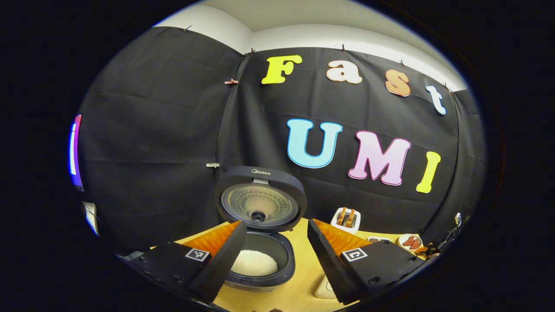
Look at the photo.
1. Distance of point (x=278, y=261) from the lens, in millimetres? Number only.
319
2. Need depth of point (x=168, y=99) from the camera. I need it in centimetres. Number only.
53.6
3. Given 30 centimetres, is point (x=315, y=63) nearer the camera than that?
no
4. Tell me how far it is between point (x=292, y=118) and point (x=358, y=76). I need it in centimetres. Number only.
56.5
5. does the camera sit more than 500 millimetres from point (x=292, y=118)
yes
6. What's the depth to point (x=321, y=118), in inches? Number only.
29.4
